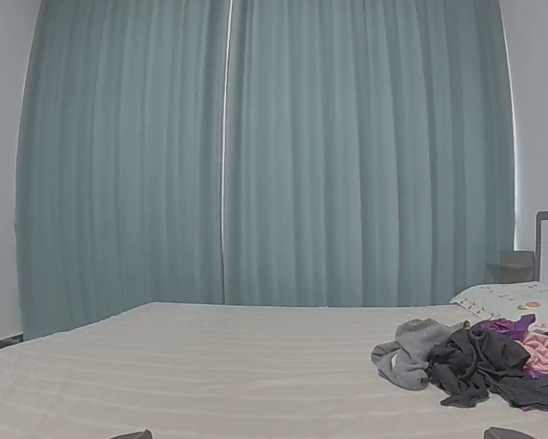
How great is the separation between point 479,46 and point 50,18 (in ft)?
10.206

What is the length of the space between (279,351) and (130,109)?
1.932 meters

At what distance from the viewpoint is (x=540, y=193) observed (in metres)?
1.538

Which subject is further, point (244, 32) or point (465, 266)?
point (244, 32)

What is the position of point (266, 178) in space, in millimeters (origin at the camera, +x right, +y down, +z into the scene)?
(-43, -233, 2068)

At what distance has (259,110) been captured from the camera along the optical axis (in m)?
2.098

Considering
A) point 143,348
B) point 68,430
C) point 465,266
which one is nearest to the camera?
point 68,430

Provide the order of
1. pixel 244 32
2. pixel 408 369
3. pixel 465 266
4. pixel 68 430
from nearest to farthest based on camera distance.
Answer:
1. pixel 68 430
2. pixel 408 369
3. pixel 465 266
4. pixel 244 32

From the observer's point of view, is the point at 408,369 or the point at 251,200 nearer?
the point at 408,369

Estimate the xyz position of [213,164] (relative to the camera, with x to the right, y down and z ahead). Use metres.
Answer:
(-0.358, -0.327, 2.127)

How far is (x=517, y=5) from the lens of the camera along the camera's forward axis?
164.2 cm

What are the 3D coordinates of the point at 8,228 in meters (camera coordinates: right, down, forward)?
(-1.930, 0.017, 2.322)

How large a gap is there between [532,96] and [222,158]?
1.767 meters

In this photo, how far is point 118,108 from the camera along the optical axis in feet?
7.458

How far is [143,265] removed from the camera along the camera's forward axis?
217.8 centimetres

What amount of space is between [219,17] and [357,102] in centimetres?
105.9

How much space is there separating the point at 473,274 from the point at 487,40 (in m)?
1.453

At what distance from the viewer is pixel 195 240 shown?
2.123 meters

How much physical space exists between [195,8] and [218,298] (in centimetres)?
186.9

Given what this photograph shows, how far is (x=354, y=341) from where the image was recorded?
1.046 m

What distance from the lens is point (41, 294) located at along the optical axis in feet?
7.643

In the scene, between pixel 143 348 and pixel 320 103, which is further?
pixel 320 103

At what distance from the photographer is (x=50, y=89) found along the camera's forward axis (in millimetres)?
2403
